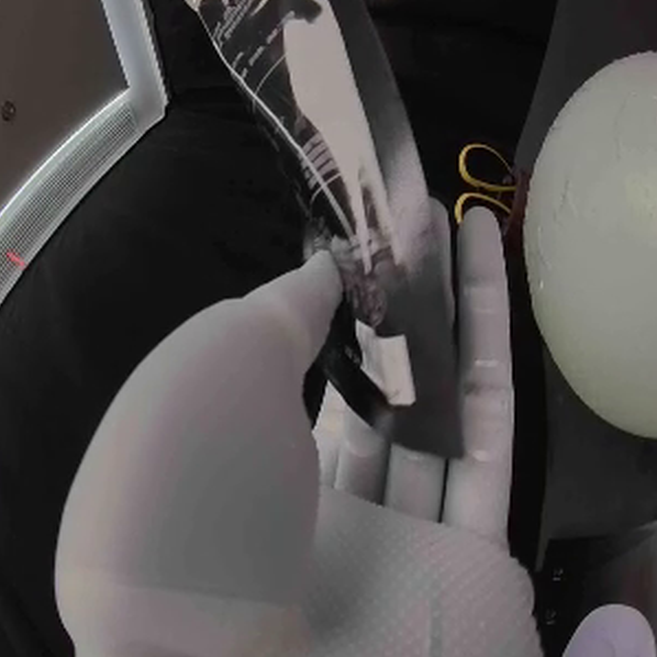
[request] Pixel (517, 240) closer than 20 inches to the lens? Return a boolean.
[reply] True
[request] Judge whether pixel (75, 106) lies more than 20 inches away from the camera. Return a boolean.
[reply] True
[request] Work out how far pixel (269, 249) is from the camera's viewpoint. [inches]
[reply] 34.0
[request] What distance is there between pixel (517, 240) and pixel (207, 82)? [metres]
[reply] 1.490
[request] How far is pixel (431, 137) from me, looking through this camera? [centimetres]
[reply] 96.6
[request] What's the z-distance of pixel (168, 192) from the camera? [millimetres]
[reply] 1012
